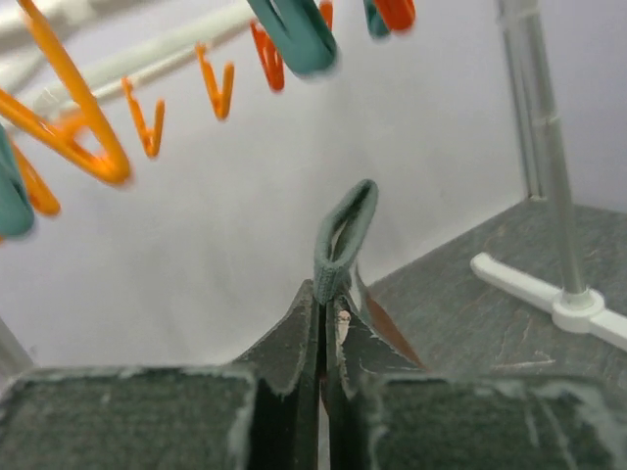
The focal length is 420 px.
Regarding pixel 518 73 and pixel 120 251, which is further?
pixel 518 73

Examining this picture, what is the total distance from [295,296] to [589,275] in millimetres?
449

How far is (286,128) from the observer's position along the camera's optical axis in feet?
2.205

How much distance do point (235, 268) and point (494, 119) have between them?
570 mm

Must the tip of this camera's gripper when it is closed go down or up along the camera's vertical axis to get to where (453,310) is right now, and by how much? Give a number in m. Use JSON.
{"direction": "down", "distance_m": 0.091}

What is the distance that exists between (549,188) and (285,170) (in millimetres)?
390

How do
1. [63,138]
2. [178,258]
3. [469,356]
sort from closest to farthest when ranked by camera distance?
1. [63,138]
2. [469,356]
3. [178,258]

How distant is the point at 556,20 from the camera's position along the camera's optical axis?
0.684m

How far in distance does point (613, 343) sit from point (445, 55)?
54.1 centimetres

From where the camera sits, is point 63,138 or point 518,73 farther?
point 518,73

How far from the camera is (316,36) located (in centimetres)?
14.0

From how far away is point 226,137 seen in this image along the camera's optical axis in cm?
64.2

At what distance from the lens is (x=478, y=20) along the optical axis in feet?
2.483

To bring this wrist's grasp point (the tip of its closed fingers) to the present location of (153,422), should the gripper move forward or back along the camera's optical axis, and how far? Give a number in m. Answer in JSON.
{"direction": "back", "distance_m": 0.118}

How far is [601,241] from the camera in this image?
2.074 feet

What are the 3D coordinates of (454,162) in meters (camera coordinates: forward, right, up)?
(0.801, 0.270, 0.140)

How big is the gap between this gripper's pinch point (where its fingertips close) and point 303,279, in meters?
0.587

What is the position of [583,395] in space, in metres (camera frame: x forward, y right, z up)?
(0.031, 0.021, -0.012)

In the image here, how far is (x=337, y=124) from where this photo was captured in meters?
0.701

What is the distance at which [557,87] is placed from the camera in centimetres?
73.5

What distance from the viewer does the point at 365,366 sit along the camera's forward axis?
7.5cm

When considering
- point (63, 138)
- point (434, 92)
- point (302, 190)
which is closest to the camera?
point (63, 138)

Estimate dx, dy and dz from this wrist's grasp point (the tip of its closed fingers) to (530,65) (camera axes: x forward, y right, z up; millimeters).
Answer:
(234, 197, 177)

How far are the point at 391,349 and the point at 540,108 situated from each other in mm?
399

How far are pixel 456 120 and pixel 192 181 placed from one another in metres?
0.490

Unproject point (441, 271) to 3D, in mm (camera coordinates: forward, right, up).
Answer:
(714, 219, -63)

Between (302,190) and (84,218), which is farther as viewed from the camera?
(302,190)
